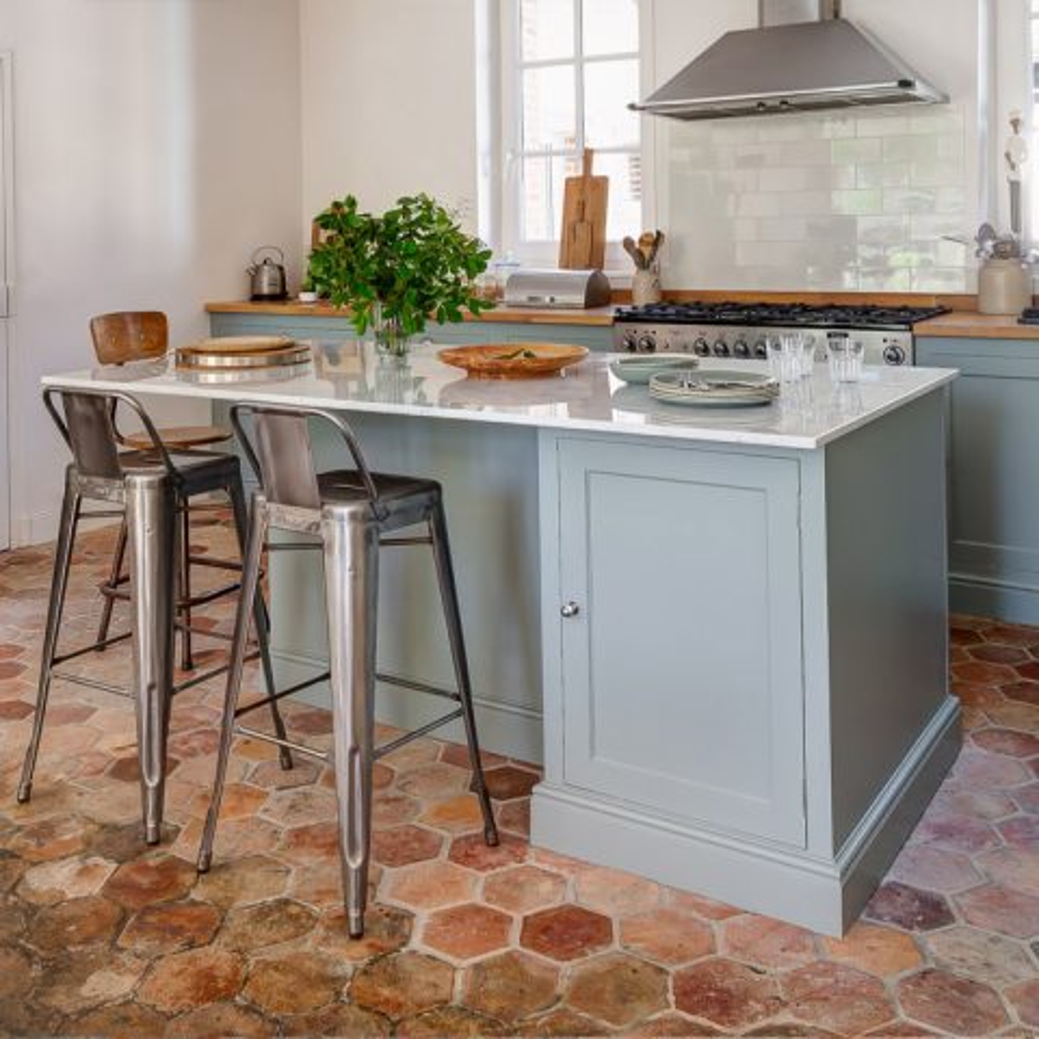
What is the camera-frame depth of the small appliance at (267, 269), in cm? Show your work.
Edges: (267, 245), (267, 301)
True span across the line of sight ≈ 28.2 cm
Apparent span = 301 - 245 = 56 px
Focal length ≈ 1230 px
Distance = focal length * true span / apparent span = 1230 * 28.2 / 56 = 619.4 cm
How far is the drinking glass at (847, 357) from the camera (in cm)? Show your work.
Edges: (845, 337), (845, 383)
True span across the line of sight ≈ 9.6 cm
Apparent span = 383 - 337 = 46 px
Distance = focal length * true span / apparent span = 1230 * 9.6 / 46 = 256.7 cm
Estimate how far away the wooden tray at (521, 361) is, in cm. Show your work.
Edges: (439, 359), (587, 354)
True span across the line of sight ≈ 36.0 cm
Apparent span = sqrt((587 - 439)^2 + (359 - 354)^2) = 148 px
Distance = focal length * true span / apparent span = 1230 * 36.0 / 148 = 299.2 cm
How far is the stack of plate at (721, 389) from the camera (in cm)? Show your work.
Edges: (648, 389), (779, 389)
True span across the line of sight ≈ 25.7 cm
Apparent span = 779 - 648 = 131 px
Distance = focal length * true span / apparent span = 1230 * 25.7 / 131 = 241.3 cm
